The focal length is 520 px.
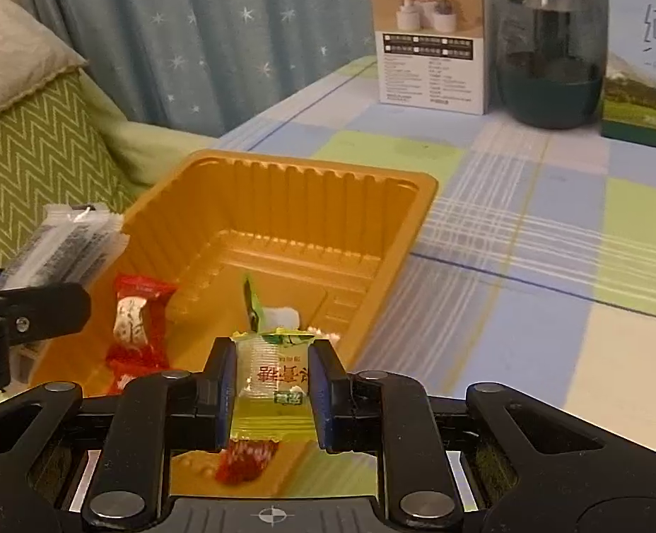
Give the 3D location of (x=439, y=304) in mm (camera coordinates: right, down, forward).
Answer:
(76, 26, 358)

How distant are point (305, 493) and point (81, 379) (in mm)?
172

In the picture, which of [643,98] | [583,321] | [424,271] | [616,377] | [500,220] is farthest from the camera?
[643,98]

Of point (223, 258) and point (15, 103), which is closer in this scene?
point (223, 258)

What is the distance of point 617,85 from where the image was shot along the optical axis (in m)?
0.468

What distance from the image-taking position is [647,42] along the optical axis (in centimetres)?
42.6

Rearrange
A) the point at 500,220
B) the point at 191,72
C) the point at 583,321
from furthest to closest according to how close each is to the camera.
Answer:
the point at 191,72
the point at 500,220
the point at 583,321

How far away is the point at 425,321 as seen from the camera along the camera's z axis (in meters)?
0.348

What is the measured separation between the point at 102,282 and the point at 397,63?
0.422 m

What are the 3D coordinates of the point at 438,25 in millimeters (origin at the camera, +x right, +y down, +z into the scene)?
(128, -263, 536)

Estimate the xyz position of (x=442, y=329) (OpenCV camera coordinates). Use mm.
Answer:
(75, 42, 340)

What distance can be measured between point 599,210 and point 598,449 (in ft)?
1.320

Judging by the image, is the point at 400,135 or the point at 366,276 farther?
the point at 400,135

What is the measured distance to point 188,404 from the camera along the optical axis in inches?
3.64

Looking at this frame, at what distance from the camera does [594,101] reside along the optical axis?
505 mm

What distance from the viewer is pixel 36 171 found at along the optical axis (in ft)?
3.120

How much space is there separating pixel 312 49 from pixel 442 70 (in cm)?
41.7

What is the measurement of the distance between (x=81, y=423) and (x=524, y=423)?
0.076 metres

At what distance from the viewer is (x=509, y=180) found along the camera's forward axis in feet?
1.521

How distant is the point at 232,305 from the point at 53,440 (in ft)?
1.017

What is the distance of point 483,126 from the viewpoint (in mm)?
555

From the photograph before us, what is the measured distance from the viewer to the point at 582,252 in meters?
0.376

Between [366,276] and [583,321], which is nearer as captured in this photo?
[583,321]
